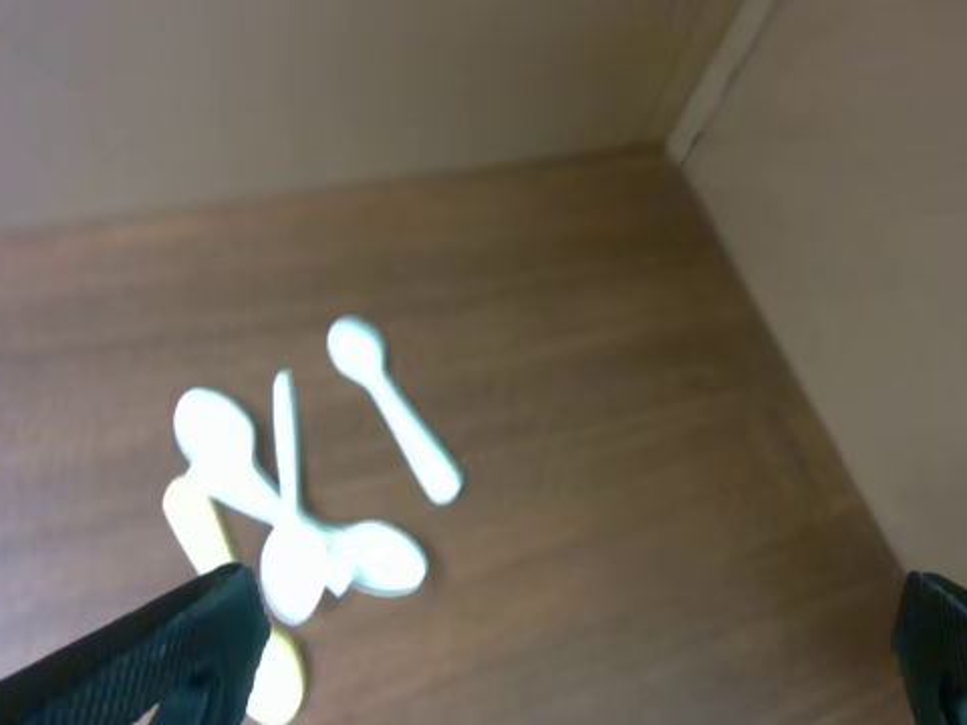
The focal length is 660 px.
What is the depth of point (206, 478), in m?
0.412
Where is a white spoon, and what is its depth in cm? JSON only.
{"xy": [357, 349], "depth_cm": 47.7}
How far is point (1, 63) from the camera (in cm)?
36.3
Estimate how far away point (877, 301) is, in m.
0.494
